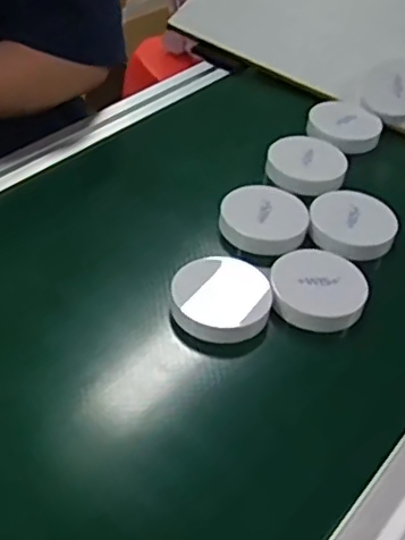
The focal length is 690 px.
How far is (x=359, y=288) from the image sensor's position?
552 millimetres

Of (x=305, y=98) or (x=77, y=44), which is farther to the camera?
(x=305, y=98)

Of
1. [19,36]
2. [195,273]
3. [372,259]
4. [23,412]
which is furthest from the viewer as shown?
[23,412]

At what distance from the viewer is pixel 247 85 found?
2.740 feet

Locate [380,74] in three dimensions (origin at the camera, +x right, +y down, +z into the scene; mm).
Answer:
(195, -214, 758)

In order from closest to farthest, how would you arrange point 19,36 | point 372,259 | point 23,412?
point 372,259, point 19,36, point 23,412

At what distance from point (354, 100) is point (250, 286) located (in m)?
0.342

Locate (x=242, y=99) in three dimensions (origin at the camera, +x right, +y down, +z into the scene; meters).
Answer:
(0.047, -0.200, 0.812)

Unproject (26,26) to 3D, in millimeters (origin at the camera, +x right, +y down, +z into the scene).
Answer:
(-170, -235, 673)

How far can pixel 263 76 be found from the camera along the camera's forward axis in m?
0.846

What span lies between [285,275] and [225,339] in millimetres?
73

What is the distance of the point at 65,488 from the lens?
0.739 meters

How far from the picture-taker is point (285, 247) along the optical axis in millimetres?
590

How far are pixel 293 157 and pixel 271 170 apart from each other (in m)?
0.025

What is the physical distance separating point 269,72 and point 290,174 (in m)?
0.224

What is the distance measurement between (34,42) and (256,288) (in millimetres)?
343

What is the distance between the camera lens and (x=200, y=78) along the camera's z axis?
0.838 metres

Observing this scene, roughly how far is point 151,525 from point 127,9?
1636 mm

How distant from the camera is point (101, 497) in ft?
2.405

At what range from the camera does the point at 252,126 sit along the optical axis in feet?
2.514

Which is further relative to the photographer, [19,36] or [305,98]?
[305,98]

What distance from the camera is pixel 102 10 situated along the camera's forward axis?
72.5 cm

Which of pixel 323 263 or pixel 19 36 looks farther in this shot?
pixel 19 36
